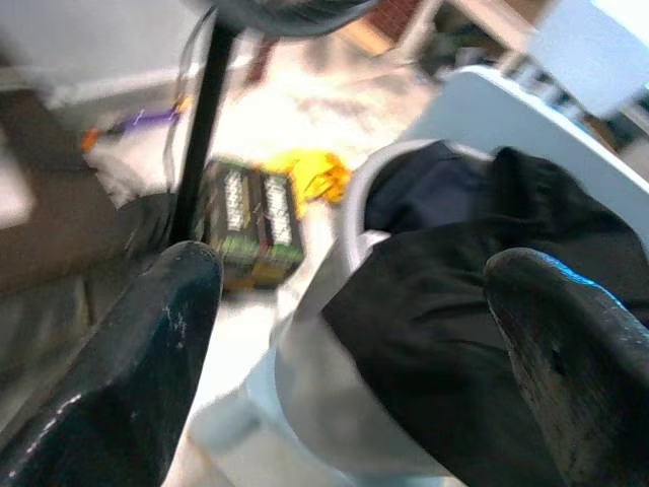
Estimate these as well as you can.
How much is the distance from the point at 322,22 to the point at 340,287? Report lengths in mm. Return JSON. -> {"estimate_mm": 319}
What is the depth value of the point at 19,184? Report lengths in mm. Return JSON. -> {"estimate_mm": 428}
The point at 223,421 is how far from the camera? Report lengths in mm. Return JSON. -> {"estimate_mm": 689}
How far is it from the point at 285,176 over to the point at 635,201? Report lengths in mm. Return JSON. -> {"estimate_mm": 725}
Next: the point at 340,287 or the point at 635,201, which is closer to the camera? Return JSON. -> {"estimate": "point at 340,287"}
